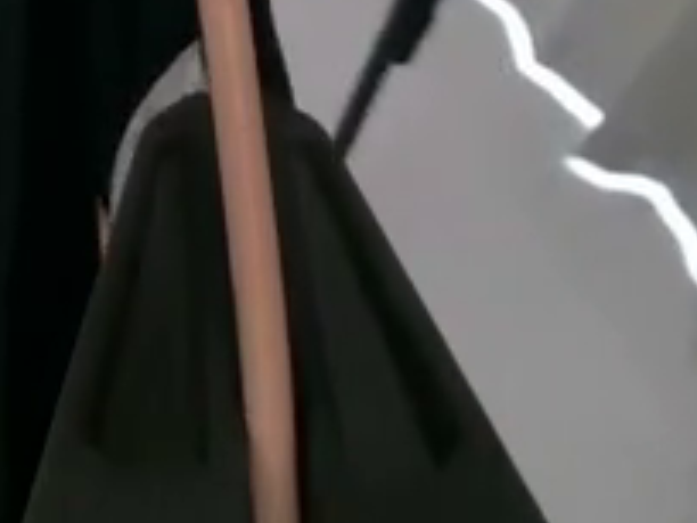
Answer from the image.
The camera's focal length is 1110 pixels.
Operator: Work out how far the spot at pixel [585, 350] is from the spot at pixel [411, 227]. In m, please.
Robot: 0.28
Operator: Give me the range from the camera to the spot at pixel [411, 227]. In m, please.
Robot: 1.59
Operator: Estimate the distance from the camera to the spot at pixel [527, 104]. In m, please.
Robot: 1.83
Operator: Let me check the distance from the spot at pixel [527, 104] to the spot at pixel [633, 152]. In m, please.
Robot: 0.18
